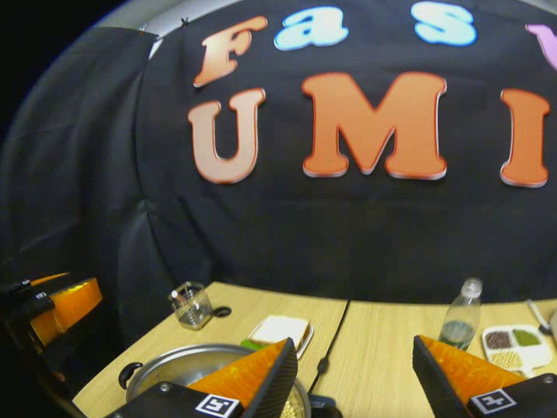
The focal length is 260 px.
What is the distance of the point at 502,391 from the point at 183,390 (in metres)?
0.12

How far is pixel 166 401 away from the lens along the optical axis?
0.06 metres

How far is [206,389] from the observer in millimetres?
80

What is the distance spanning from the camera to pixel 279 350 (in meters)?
0.12

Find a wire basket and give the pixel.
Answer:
[191, 305]

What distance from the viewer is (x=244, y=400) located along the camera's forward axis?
0.239 ft

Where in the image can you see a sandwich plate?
[278, 331]

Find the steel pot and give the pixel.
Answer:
[185, 359]

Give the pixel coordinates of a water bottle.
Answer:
(461, 323)

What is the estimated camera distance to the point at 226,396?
0.07 metres

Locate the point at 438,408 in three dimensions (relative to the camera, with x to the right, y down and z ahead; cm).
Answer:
(6.2, 9.4, 5.9)

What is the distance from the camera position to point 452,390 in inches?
2.23

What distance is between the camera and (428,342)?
0.10 metres

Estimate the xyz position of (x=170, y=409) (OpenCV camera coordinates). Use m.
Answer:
(-0.047, 0.073, 0.057)

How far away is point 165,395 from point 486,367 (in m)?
0.14

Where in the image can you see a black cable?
(323, 365)

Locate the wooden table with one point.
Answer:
[388,384]

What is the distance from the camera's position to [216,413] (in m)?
0.06
